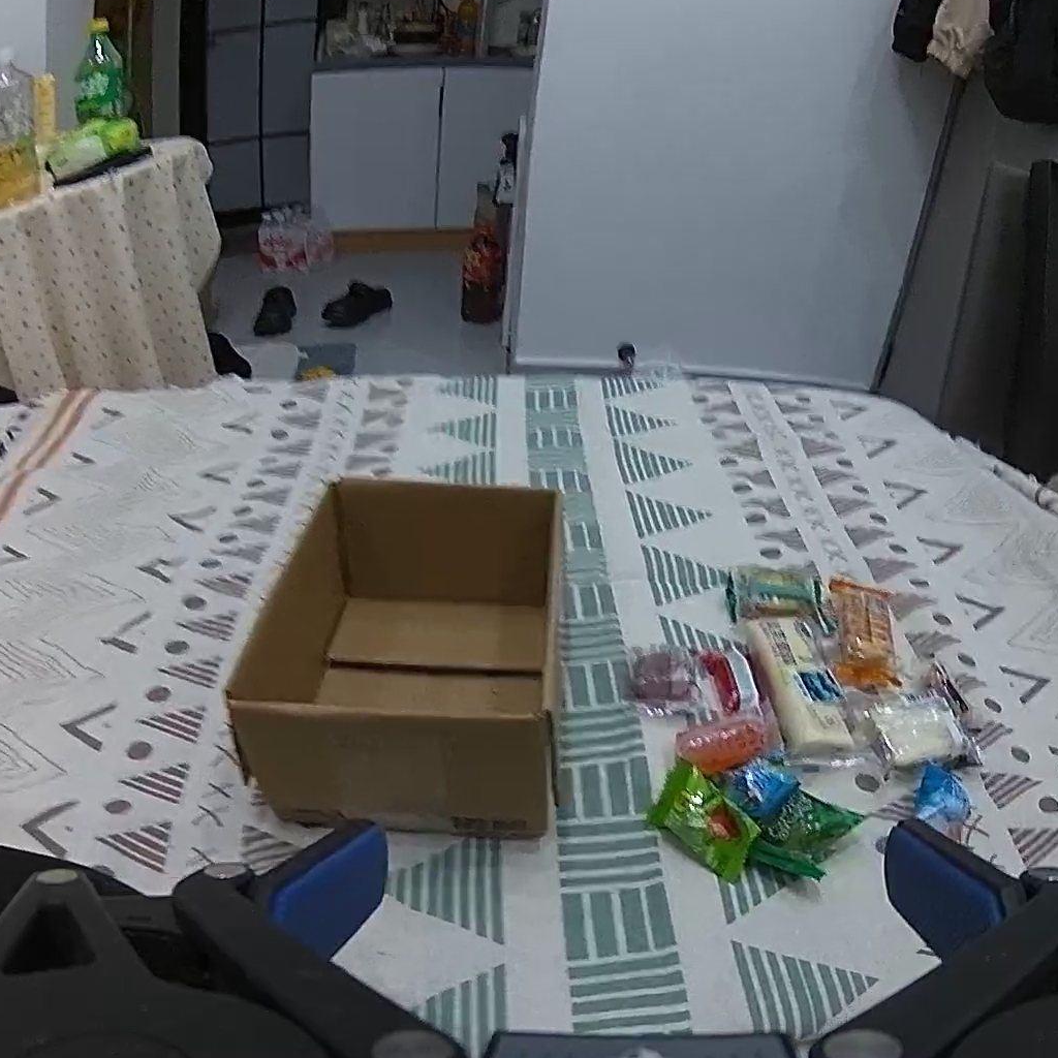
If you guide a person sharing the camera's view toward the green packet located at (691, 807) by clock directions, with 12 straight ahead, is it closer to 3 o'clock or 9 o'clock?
3 o'clock
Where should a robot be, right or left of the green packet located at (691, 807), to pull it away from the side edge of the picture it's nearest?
left
